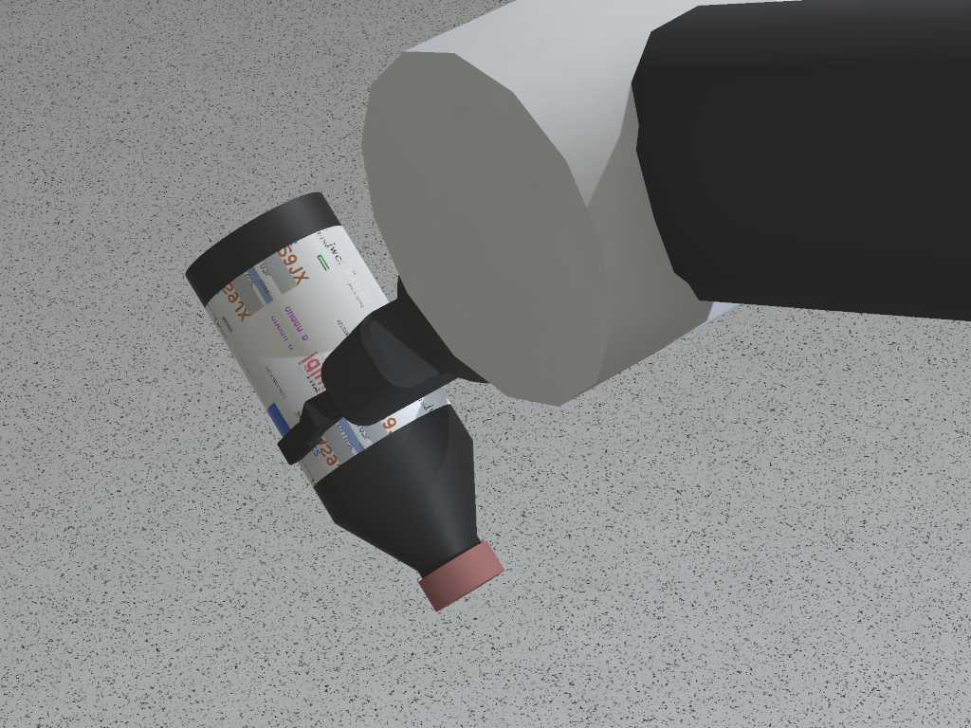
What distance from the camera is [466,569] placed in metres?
1.01

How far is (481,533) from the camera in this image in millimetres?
2260

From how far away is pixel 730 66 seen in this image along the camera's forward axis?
0.72 metres

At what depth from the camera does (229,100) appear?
2752 mm

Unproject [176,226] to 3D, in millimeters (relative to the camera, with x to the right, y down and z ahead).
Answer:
(-291, -130, 2588)

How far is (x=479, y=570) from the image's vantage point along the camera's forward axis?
1.01 metres

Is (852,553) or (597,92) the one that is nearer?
(597,92)

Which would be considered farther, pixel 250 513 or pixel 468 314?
pixel 250 513

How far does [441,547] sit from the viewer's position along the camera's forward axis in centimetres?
101.3

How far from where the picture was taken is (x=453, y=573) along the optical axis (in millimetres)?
1011

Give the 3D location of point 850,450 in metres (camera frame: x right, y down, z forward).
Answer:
(0.311, 0.074, 2.341)

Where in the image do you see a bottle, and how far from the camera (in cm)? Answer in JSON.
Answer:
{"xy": [282, 345], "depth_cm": 100.7}

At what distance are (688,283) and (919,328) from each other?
174.7cm

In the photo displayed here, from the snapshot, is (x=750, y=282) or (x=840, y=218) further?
(x=750, y=282)

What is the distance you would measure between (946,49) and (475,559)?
400 millimetres

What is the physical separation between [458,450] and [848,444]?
1.37 meters

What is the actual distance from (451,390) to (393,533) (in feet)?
4.57

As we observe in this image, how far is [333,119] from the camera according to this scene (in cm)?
272.5
